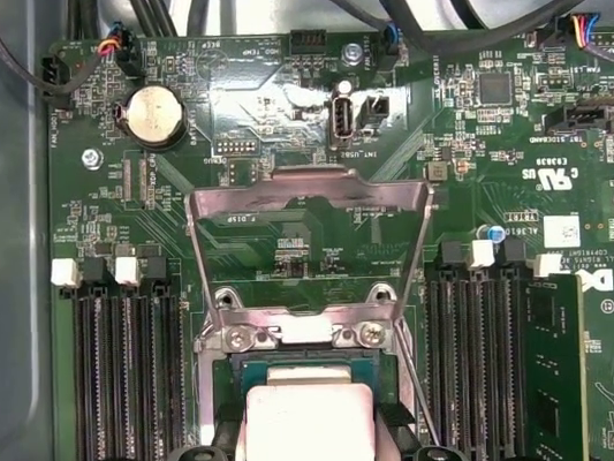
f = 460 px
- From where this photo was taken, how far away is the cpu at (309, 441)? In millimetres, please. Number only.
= 146
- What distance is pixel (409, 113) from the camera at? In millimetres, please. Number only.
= 169
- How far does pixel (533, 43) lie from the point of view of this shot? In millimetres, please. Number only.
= 173
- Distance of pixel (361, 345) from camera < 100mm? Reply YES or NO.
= NO
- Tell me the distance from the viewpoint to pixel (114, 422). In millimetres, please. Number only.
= 156
